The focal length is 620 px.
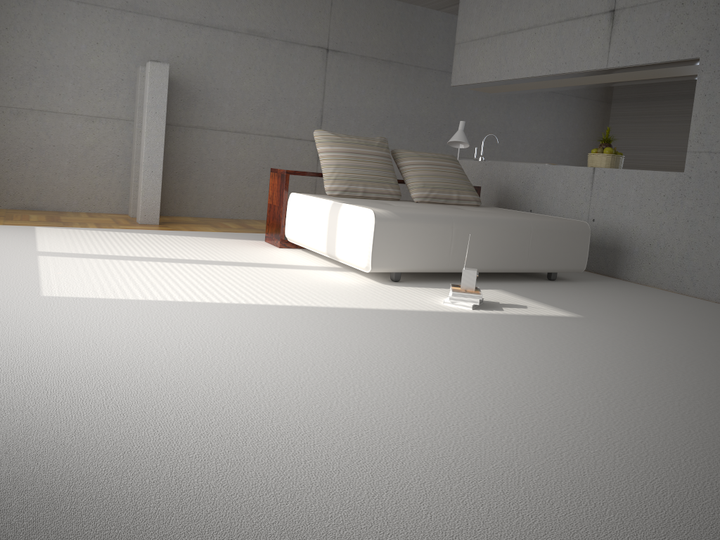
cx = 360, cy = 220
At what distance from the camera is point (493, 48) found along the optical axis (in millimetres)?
7438

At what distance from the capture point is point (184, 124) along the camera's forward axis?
7482 millimetres

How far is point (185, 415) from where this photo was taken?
75.3 inches

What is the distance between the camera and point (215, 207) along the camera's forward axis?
25.5 feet

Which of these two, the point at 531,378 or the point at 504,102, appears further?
the point at 504,102

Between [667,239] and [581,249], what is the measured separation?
2.56 feet

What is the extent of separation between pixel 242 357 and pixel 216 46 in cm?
584

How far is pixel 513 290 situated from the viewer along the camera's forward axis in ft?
15.2

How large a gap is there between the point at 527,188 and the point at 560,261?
1833 mm

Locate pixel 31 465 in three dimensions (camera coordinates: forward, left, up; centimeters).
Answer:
(154, 81, -61)

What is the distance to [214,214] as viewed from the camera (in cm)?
778

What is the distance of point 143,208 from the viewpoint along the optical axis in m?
6.46

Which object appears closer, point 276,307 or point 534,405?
point 534,405

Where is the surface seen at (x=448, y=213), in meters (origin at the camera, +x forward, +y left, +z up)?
(4.71, -0.67, 0.05)

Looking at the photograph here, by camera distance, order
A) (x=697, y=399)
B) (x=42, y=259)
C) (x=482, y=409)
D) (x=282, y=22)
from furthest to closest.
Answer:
(x=282, y=22) → (x=42, y=259) → (x=697, y=399) → (x=482, y=409)

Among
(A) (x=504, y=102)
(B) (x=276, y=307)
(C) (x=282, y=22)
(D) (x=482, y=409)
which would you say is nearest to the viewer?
(D) (x=482, y=409)

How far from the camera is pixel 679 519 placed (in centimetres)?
157

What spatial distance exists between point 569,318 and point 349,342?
1652mm

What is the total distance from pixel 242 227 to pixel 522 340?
4459 millimetres

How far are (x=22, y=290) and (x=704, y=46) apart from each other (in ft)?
17.3

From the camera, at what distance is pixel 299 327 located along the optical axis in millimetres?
3045

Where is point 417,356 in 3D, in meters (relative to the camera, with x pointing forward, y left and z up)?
(2.74, -0.25, -0.60)

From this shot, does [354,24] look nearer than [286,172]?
No
